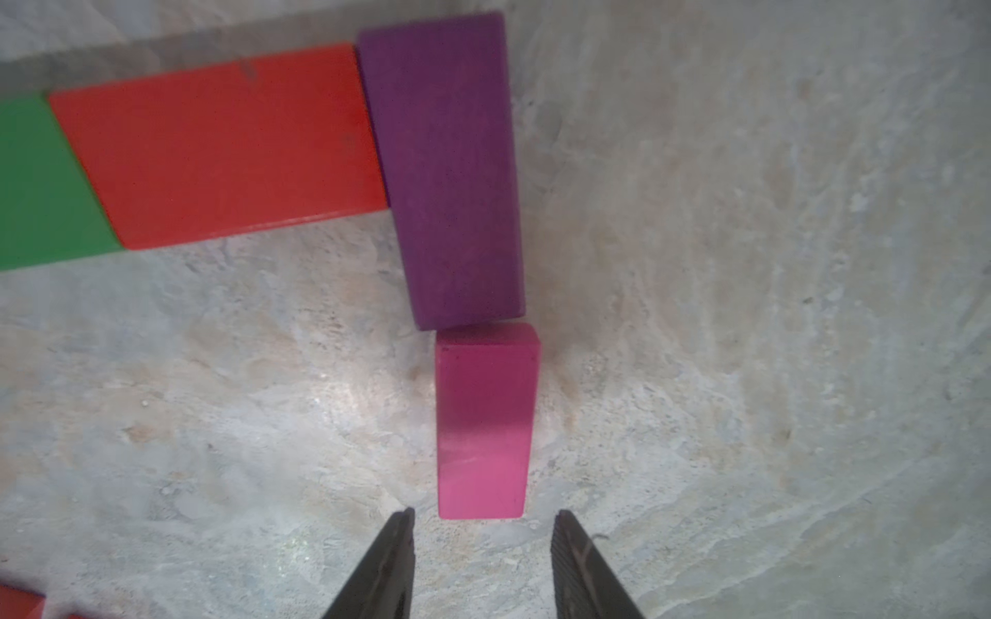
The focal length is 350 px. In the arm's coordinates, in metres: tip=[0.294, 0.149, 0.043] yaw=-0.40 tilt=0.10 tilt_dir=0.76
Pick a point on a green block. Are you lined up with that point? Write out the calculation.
Green block: at (70, 222)
Spot straight below the gripper: (482, 484)
Gap right in the picture ≈ -0.092 m
Gap up in the picture ≈ 0.073 m
Picture right, in the arm's axes = (cos(yaw), sin(yaw)) = (cos(-0.40), sin(-0.40)) = (0.921, -0.389)
Picture up, in the arm's axes = (-sin(yaw), cos(yaw)) = (0.389, 0.921)
Move = gap right × picture right + gap up × picture up = -0.092 × (0.921, -0.389) + 0.073 × (0.389, 0.921) = (-0.056, 0.103) m
New position = tip + move = (0.294, 0.149) + (-0.056, 0.103) = (0.238, 0.252) m
Length of the move = √((-0.056)² + 0.103²) = 0.117 m
Lined up (within 0.02 m)? 0.117 ≥ 0.02, so no
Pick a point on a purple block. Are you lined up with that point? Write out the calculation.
Purple block: at (435, 74)
Spot straight below the gripper: (482, 484)
Gap right in the picture ≈ -0.011 m
Gap up in the picture ≈ 0.100 m
Picture right, in the arm's axes = (cos(yaw), sin(yaw)) = (cos(-0.40), sin(-0.40)) = (0.921, -0.389)
Picture up, in the arm's axes = (-sin(yaw), cos(yaw)) = (0.389, 0.921)
Move = gap right × picture right + gap up × picture up = -0.011 × (0.921, -0.389) + 0.100 × (0.389, 0.921) = (0.029, 0.096) m
New position = tip + move = (0.294, 0.149) + (0.029, 0.096) = (0.323, 0.245) m
Length of the move = √(0.029² + 0.096²) = 0.100 m
Lined up (within 0.02 m)? 0.100 ≥ 0.02, so no
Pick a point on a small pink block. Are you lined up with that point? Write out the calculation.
Small pink block: at (486, 357)
Spot straight below the gripper: (482, 484)
Gap right in the picture ≈ 0.000 m
Gap up in the picture ≈ 0.041 m
Picture right, in the arm's axes = (cos(yaw), sin(yaw)) = (cos(-0.40), sin(-0.40)) = (0.921, -0.389)
Picture up, in the arm's axes = (-sin(yaw), cos(yaw)) = (0.389, 0.921)
Move = gap right × picture right + gap up × picture up = 0.000 × (0.921, -0.389) + 0.041 × (0.389, 0.921) = (0.016, 0.038) m
New position = tip + move = (0.294, 0.149) + (0.016, 0.038) = (0.310, 0.187) m
Length of the move = √(0.016² + 0.038²) = 0.041 m
Lined up (within 0.02 m)? 0.041 ≥ 0.02, so no
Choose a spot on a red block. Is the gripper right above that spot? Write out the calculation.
Red block: at (235, 147)
Spot straight below the gripper: (482, 484)
Gap right in the picture ≈ -0.053 m
Gap up in the picture ≈ 0.087 m
Picture right, in the arm's axes = (cos(yaw), sin(yaw)) = (cos(-0.40), sin(-0.40)) = (0.921, -0.389)
Picture up, in the arm's axes = (-sin(yaw), cos(yaw)) = (0.389, 0.921)
Move = gap right × picture right + gap up × picture up = -0.053 × (0.921, -0.389) + 0.087 × (0.389, 0.921) = (-0.015, 0.101) m
New position = tip + move = (0.294, 0.149) + (-0.015, 0.101) = (0.279, 0.250) m
Length of the move = √((-0.015)² + 0.101²) = 0.102 m
Lined up (within 0.02 m)? 0.102 ≥ 0.02, so no
